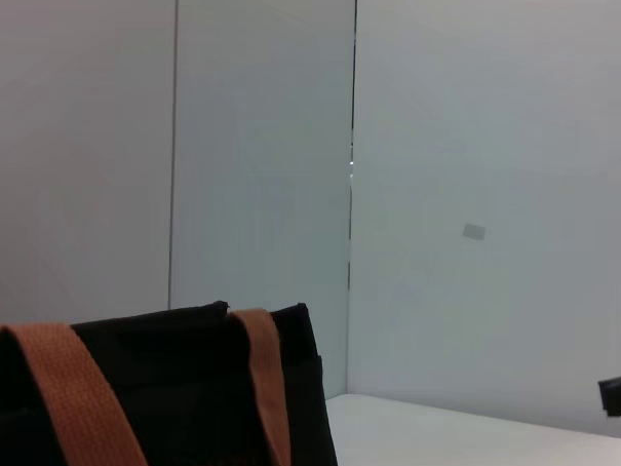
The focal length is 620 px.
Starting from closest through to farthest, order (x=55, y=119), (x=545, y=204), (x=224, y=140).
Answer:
1. (x=55, y=119)
2. (x=224, y=140)
3. (x=545, y=204)

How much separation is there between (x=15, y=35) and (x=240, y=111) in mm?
297

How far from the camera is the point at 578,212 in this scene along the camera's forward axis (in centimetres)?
87.1

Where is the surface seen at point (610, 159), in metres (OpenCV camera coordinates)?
(0.407, -0.100, 0.863)

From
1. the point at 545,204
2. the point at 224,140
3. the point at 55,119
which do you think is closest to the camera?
the point at 55,119

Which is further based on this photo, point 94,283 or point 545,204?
point 545,204

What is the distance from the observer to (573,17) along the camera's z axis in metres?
0.900

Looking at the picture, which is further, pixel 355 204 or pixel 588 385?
pixel 355 204

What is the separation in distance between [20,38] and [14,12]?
0.068ft

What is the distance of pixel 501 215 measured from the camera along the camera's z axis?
2.983ft

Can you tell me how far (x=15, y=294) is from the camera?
0.535 m

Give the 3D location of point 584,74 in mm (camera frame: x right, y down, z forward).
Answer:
(382, -222, 887)

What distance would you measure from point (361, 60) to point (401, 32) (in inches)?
2.93

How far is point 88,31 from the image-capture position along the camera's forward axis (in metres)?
0.587

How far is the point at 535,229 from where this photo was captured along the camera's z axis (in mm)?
889

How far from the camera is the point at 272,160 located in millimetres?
840

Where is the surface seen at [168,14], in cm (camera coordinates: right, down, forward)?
(-15.1, -23.2, 67.1)

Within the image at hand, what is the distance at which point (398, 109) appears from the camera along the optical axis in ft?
3.234

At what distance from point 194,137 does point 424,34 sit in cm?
45.5

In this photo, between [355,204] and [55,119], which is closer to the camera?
[55,119]

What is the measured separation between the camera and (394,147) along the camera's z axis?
98.2 centimetres

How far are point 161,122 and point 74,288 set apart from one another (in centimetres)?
20.1

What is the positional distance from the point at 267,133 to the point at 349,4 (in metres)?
0.330
